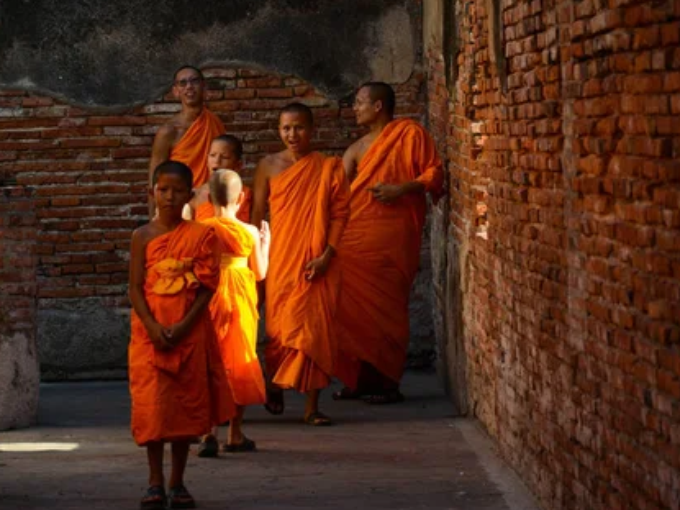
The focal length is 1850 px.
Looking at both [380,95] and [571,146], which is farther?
[380,95]

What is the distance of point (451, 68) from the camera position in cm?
1249

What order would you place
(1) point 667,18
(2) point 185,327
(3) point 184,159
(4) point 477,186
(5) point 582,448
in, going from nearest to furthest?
(1) point 667,18 → (5) point 582,448 → (2) point 185,327 → (4) point 477,186 → (3) point 184,159

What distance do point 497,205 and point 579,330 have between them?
2.63m

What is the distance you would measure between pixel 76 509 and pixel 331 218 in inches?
149

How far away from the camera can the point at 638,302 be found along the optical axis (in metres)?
6.20

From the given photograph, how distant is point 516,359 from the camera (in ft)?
30.3

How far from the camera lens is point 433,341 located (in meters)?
14.7

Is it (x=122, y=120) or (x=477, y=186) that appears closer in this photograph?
(x=477, y=186)

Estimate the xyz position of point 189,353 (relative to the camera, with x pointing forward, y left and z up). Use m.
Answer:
(8.83, 0.72, -0.47)

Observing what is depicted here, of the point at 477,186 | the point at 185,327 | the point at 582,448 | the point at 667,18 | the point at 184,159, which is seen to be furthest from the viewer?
the point at 184,159

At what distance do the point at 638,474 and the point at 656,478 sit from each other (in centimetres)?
28

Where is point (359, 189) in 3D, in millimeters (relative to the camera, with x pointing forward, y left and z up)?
(12870, -136, 454)

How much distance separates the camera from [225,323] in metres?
10.8

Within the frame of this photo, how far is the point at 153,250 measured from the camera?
8932 mm

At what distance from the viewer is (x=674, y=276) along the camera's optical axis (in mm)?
5689

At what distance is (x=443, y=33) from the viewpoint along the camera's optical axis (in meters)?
12.8

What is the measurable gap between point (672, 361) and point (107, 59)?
9600 millimetres

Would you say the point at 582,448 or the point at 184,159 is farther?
the point at 184,159

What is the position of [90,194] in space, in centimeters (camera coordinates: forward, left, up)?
(1469, 198, 48)

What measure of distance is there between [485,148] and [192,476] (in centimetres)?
244

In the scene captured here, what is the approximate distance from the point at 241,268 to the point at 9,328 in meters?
1.81

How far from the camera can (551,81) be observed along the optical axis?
7925 millimetres
